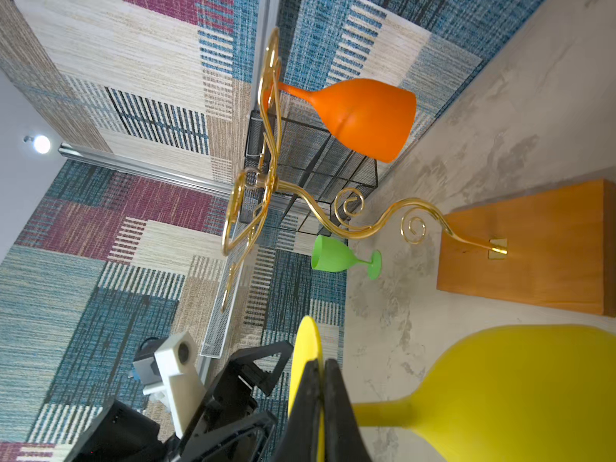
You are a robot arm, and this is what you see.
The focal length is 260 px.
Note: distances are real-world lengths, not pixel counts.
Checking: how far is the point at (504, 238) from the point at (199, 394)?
39.9 cm
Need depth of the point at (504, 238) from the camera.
31.9 cm
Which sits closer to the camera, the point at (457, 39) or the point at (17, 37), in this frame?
the point at (457, 39)
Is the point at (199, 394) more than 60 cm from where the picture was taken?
no
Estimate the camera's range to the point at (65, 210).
79.4 cm
